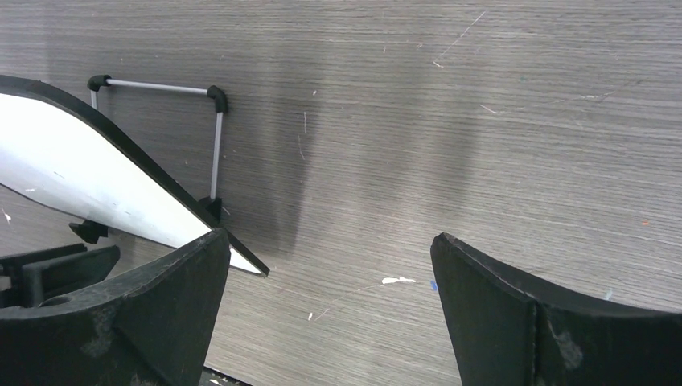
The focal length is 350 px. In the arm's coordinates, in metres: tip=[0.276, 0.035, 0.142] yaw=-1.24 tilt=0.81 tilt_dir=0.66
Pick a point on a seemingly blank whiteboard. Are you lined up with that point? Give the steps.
Seemingly blank whiteboard: at (51, 161)
Spot straight below the gripper: (386, 201)
Error right in the picture ≈ -0.163 m
Error up in the picture ≈ 0.033 m
Picture right, in the arm's axes = (cos(yaw), sin(yaw)) = (cos(-1.24), sin(-1.24)) = (0.325, -0.946)
Picture up, in the arm's axes = (-sin(yaw), cos(yaw)) = (0.946, 0.325)
Move = error right × picture right + error up × picture up = -0.163 × (0.325, -0.946) + 0.033 × (0.946, 0.325) = (-0.022, 0.165) m
New position = tip + move = (0.276, 0.035) + (-0.022, 0.165) = (0.254, 0.200) m
Length of the move = √((-0.022)² + 0.165²) = 0.166 m
Lined up (within 0.02 m)? 0.166 ≥ 0.02, so no
